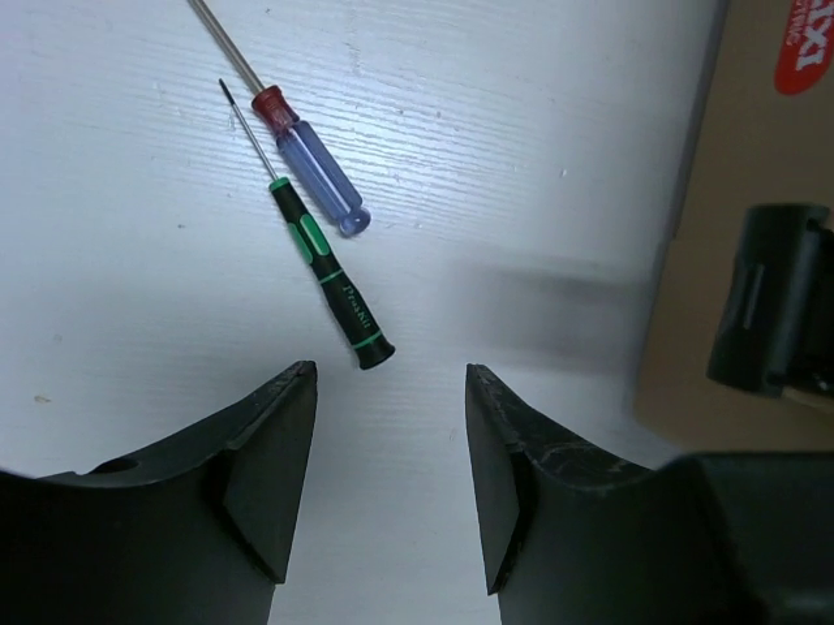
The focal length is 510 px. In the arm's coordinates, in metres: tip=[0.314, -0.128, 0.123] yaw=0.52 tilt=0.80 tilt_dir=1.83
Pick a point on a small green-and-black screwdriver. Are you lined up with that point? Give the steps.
Small green-and-black screwdriver: pixel (345, 302)
Going straight down, the gripper lands at: (344, 329)
Gap right in the image ≈ 0.001 m
Gap up in the image ≈ 0.012 m
Image right, in the arm's axes = (cos(yaw), sin(yaw)) = (cos(0.52), sin(0.52)) = (0.868, 0.497)
Image up, in the arm's axes = (-sin(yaw), cos(yaw)) = (-0.497, 0.868)
Move = gap right · image right + gap up · image up = 0.001 · (0.868, 0.497) + 0.012 · (-0.497, 0.868) = (-0.005, 0.011) m
New position = tip + move = (0.314, -0.128) + (-0.005, 0.011) = (0.309, -0.117) m
Length of the move = √((-0.005)² + 0.011²) = 0.012 m
Lined up (within 0.02 m)? 0.012 < 0.02, so yes
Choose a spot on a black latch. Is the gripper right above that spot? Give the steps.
Black latch: pixel (774, 339)
Going straight down, the gripper lands at: (344, 329)
Gap right in the image ≈ 0.093 m
Gap up in the image ≈ 0.013 m
Image right, in the arm's axes = (cos(yaw), sin(yaw)) = (cos(0.52), sin(0.52)) = (0.868, 0.497)
Image up, in the arm's axes = (-sin(yaw), cos(yaw)) = (-0.497, 0.868)
Move = gap right · image right + gap up · image up = 0.093 · (0.868, 0.497) + 0.013 · (-0.497, 0.868) = (0.074, 0.058) m
New position = tip + move = (0.314, -0.128) + (0.074, 0.058) = (0.388, -0.070) m
Length of the move = √(0.074² + 0.058²) = 0.094 m
Lined up (within 0.02 m)? 0.094 ≥ 0.02, so no
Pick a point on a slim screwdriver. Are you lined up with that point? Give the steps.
Slim screwdriver: pixel (302, 149)
Going straight down, the gripper lands at: (344, 329)
Gap right in the image ≈ -0.018 m
Gap up in the image ≈ 0.081 m
Image right, in the arm's axes = (cos(yaw), sin(yaw)) = (cos(0.52), sin(0.52)) = (0.868, 0.497)
Image up, in the arm's axes = (-sin(yaw), cos(yaw)) = (-0.497, 0.868)
Move = gap right · image right + gap up · image up = -0.018 · (0.868, 0.497) + 0.081 · (-0.497, 0.868) = (-0.056, 0.061) m
New position = tip + move = (0.314, -0.128) + (-0.056, 0.061) = (0.258, -0.067) m
Length of the move = √((-0.056)² + 0.061²) = 0.083 m
Lined up (within 0.02 m)? 0.083 ≥ 0.02, so no
